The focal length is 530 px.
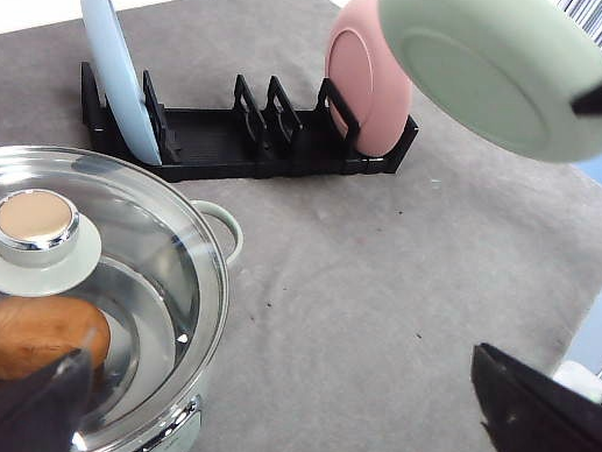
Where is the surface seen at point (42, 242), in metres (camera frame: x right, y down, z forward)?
(-0.142, 0.009, 0.289)

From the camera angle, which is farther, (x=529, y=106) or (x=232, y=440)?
(x=232, y=440)

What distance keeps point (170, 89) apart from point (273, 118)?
0.511ft

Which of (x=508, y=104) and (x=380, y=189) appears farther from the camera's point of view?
(x=380, y=189)

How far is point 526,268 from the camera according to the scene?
703 millimetres

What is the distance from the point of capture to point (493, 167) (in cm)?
85.0

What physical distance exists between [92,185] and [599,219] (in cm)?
75.1

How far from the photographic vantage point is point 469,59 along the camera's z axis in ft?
1.247

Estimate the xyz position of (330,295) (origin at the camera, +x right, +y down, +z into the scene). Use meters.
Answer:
(0.032, 0.076, 0.576)

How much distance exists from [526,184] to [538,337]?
11.97 inches

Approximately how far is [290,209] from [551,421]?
1.882 feet

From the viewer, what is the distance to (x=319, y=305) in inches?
22.15

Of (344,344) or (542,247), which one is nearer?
(344,344)

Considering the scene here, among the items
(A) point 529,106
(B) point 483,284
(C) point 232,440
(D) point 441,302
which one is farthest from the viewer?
(B) point 483,284

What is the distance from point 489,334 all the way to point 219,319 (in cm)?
37.1

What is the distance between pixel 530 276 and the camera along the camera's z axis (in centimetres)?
69.4

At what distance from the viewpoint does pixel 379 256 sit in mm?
638

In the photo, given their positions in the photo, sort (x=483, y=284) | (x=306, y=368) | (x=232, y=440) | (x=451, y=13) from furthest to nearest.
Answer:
1. (x=483, y=284)
2. (x=306, y=368)
3. (x=232, y=440)
4. (x=451, y=13)

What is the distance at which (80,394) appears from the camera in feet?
0.314

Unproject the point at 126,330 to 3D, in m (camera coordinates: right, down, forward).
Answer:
(-0.150, 0.090, 0.452)

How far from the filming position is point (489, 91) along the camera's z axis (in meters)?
0.400

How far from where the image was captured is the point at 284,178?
68.8 cm

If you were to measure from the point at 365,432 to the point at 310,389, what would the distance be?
6.1 cm
